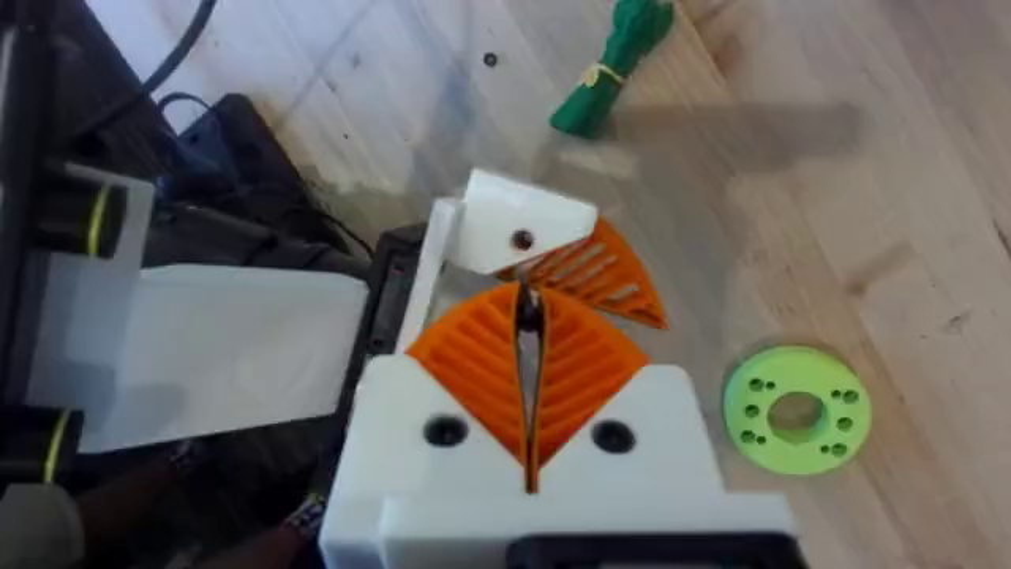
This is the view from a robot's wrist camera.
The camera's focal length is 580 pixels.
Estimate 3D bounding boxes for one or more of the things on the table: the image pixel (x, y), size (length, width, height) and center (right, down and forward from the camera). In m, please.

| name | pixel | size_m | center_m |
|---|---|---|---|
| lime green plastic disc | [842, 421] | [0.088, 0.086, 0.021] | [0.193, 0.082, 0.388] |

